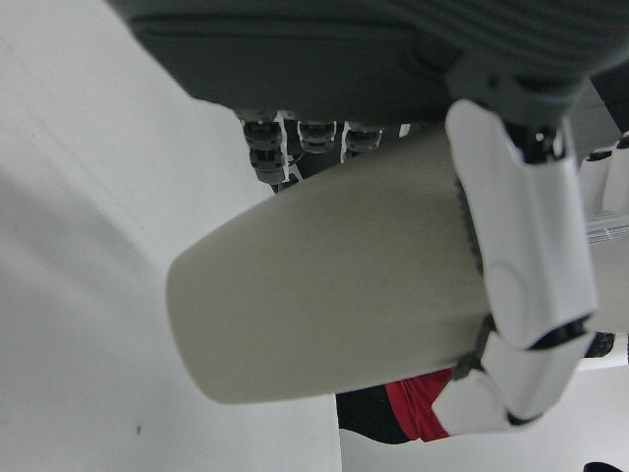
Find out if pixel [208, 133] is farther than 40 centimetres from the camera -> yes
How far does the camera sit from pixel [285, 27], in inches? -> 2.9 inches
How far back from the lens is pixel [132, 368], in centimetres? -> 31.0 centimetres
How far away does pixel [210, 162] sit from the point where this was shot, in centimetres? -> 57.4 centimetres
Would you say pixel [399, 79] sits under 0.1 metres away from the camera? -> yes
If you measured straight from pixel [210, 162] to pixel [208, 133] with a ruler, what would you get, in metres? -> 0.047 metres
